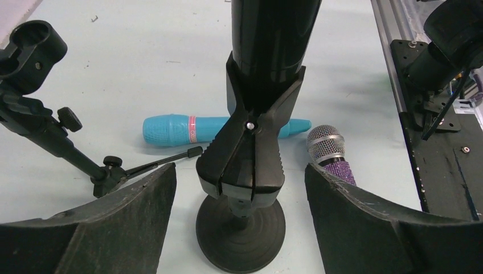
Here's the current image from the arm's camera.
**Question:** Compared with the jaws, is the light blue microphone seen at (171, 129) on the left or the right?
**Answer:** left

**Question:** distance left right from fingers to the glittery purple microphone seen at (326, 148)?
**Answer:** right 4.3 inches

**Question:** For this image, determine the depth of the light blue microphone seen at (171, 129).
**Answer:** roughly 12.8 inches

